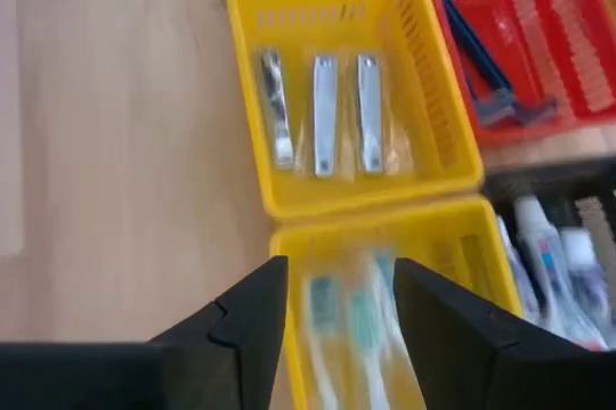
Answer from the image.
If the gripper was sweeping rightward in the camera view to line up with the ribbed white cap near 576,239 and stopped now, which describes its error, stopped short or overshot? Answer: stopped short
In the picture, is moving to the ribbed white cap near 576,239 from the centre a move towards or away from the right edge? Answer: towards
